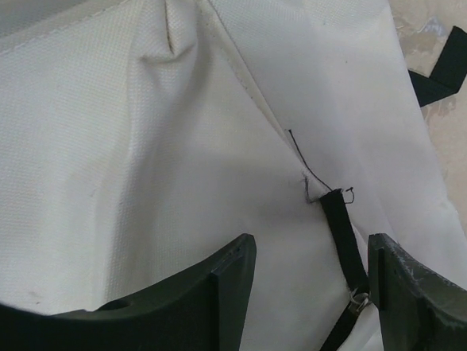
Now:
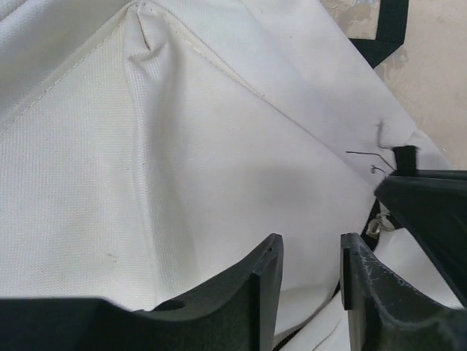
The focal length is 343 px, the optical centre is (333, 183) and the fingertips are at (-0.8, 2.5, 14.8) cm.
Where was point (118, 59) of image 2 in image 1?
[123, 47]
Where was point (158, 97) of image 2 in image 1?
[164, 116]
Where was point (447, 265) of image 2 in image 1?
out of view
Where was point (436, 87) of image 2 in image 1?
out of view
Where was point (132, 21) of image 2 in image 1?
[156, 1]
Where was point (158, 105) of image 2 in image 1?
[160, 128]
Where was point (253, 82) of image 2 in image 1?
[280, 110]
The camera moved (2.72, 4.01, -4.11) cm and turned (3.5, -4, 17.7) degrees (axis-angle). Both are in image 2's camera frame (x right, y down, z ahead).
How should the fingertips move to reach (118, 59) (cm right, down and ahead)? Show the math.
In image 1: (123, 47)
Lens distortion: small
Corrected for the turn = (123, 47) rotated by (-3.5, 4, -17.7) degrees = (131, 138)
Disparity in y = 138 - 59 = 79 px
Pixels from centre = 138 - 183 = -45 px
Depth = (focal length · move down - pixels from centre · move ahead) / disparity = (343 · 4.01 - (-45) · (-4.11)) / 79 = (1375.43 - 184.95) / 79 = 1190.48 / 79 = 15.1 cm
Right of the camera ≈ -9.6 cm
Down from the camera ≈ -5.6 cm
Offset = (right, down, depth) - fingertips = (-9.6, -5.6, 15.1) - (-0.8, 2.5, 14.8) = (-8.8, -8.1, 0.3) cm
Between the fingers? no
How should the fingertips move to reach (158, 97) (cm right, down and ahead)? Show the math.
In image 1: (164, 116)
Lens distortion: small
Corrected for the turn = (164, 116) rotated by (-3.5, 4, -17.7) degrees = (185, 188)
Disparity in y = 188 - 97 = 91 px
Pixels from centre = 188 - 183 = 5 px
Depth = (focal length · move down - pixels from centre · move ahead) / disparity = (343 · 4.01 - 5 · (-4.11)) / 91 = (1375.43 - (-20.55)) / 91 = 1395.98 / 91 = 15.3 cm
Right of the camera = (x - centre x) · depth / focal length = (158 - 333) · 15.3 / 343 = -7.8 cm
Down from the camera = (y - centre y) · depth / focal length = (97 - 183) · 15.3 / 343 = -3.8 cm
Offset = (right, down, depth) - fingertips = (-7.8, -3.8, 15.3) - (-0.8, 2.5, 14.8) = (-7.0, -6.3, 0.5) cm
Between the fingers? no
